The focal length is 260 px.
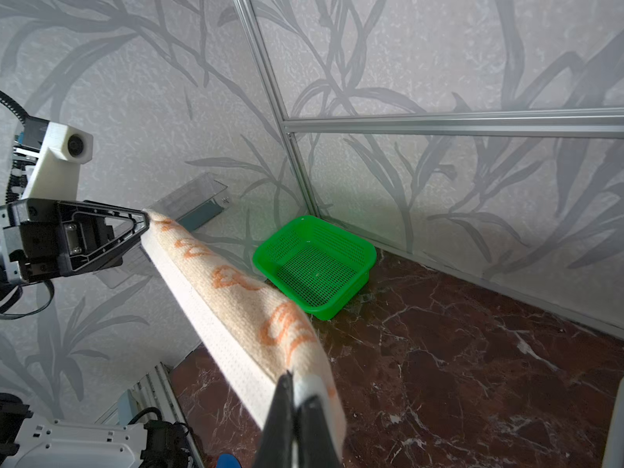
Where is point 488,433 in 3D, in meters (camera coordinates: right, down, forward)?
(0.307, 0.327, 0.485)

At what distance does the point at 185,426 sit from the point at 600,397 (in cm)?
83.5

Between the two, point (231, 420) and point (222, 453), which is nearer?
point (222, 453)

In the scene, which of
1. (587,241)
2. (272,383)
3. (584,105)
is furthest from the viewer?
(587,241)

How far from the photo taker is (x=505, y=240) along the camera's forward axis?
2.048 feet

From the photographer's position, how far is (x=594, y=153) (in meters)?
0.442

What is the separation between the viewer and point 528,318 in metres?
0.602

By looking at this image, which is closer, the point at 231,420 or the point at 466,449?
the point at 466,449

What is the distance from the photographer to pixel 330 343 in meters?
0.688

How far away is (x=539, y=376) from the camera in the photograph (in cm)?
52.5

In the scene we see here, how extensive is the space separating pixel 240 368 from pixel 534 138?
58.5 cm

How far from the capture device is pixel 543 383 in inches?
20.30

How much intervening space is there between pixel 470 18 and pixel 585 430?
644 mm

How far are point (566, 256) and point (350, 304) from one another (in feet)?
1.521

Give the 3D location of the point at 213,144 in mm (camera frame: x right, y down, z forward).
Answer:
(-291, -244, 751)

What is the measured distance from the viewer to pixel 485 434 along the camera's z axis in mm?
485

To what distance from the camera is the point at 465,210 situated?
2.125 feet

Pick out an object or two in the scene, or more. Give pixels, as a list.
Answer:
- orange bunny towel [235, 291]
